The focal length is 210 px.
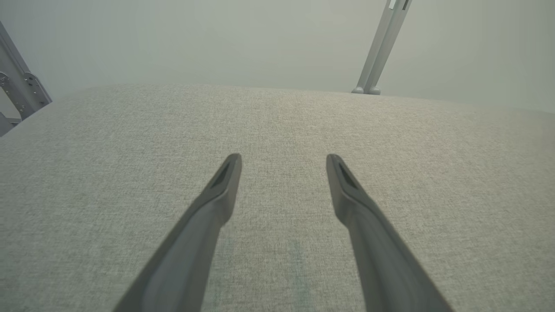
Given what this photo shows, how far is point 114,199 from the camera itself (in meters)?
0.163

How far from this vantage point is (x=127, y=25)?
0.508 meters

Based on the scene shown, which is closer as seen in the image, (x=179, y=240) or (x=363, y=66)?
(x=179, y=240)

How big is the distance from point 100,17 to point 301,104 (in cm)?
56.0

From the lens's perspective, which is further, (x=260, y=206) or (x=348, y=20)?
(x=348, y=20)

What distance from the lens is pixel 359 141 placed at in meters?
0.243

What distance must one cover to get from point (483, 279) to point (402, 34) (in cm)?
64.3

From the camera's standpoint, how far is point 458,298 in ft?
0.436

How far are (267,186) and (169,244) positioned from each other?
0.124 m

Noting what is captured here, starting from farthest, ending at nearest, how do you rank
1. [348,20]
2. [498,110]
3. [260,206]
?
1. [348,20]
2. [498,110]
3. [260,206]

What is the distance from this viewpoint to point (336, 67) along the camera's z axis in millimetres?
630

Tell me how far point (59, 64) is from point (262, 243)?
771mm

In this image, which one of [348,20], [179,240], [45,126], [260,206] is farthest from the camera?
[348,20]

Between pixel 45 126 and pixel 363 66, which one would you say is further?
pixel 363 66

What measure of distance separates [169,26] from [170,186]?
1.694ft

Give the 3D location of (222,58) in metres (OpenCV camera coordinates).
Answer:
(-0.152, -0.253, 0.584)

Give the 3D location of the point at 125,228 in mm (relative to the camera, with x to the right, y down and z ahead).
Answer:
(-108, 56, 148)

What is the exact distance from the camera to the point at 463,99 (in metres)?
0.736

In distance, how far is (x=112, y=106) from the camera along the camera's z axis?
0.866 feet

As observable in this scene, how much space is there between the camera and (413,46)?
1.995 feet

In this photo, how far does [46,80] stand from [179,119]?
2.163 ft

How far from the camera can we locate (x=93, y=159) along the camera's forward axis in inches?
7.57

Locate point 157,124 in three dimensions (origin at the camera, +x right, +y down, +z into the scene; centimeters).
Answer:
(-13.6, -2.9, 23.7)
